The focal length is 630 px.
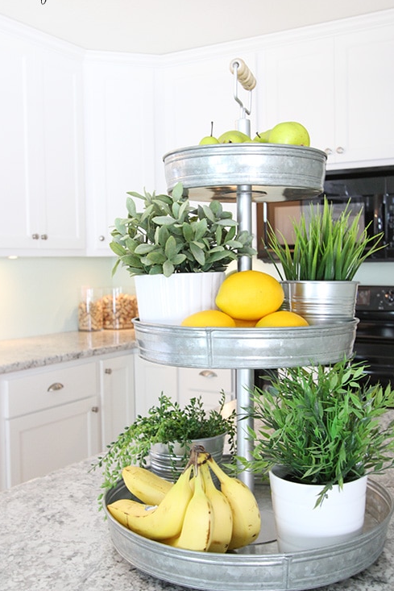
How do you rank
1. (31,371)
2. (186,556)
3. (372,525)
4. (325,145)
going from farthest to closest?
(325,145) → (31,371) → (372,525) → (186,556)

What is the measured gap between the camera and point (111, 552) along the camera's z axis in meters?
0.86

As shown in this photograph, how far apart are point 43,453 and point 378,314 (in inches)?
68.6

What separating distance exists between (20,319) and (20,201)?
72 cm

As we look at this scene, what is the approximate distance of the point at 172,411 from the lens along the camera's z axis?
41.5 inches

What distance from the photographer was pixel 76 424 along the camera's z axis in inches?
115

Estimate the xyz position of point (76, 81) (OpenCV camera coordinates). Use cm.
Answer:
(-64, -114, 338)

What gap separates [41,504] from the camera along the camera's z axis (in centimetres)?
105

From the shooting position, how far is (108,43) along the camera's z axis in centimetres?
331

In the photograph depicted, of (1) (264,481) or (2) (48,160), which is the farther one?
(2) (48,160)

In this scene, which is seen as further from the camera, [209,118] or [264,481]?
[209,118]

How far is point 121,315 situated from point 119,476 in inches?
110

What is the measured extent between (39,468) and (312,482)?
7.06 feet

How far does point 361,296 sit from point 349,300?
7.76ft

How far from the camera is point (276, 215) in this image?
3.20m

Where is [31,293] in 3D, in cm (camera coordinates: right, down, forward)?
(-92, -1, 351)

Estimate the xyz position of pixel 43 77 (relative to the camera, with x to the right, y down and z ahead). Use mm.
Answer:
(-763, -1079, 3149)

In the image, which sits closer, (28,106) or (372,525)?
(372,525)

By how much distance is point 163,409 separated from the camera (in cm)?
104

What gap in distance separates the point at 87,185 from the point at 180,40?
0.90m

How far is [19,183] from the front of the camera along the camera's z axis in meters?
3.01

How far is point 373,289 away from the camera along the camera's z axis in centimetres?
322

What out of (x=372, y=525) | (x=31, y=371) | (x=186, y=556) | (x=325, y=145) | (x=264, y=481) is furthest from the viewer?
(x=325, y=145)
